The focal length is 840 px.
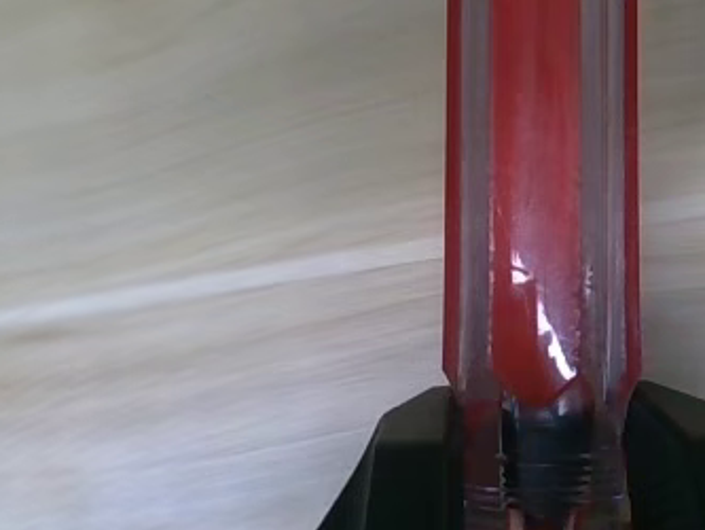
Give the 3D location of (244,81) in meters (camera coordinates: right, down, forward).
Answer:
(-0.016, -0.027, 0.132)

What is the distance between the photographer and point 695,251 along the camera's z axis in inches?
4.23

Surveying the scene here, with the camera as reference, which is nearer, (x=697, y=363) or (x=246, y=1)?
(x=697, y=363)

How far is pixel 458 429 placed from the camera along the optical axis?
3.53 inches

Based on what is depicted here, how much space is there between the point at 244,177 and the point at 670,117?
0.062 m

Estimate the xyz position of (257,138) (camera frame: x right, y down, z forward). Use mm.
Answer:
(-14, -19, 130)

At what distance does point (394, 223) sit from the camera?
0.121 m

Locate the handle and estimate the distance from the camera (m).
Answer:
(538, 202), 0.092 m

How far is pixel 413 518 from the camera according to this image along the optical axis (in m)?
0.069

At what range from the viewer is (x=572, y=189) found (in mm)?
91

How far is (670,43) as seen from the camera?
11.4cm

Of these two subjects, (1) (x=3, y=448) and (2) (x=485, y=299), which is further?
(1) (x=3, y=448)

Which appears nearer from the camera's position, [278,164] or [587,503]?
[587,503]

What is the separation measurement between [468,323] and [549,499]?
22mm

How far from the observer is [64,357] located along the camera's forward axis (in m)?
0.132

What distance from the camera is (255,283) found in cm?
12.5

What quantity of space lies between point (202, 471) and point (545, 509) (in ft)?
0.178

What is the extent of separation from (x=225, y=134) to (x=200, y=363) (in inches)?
1.36
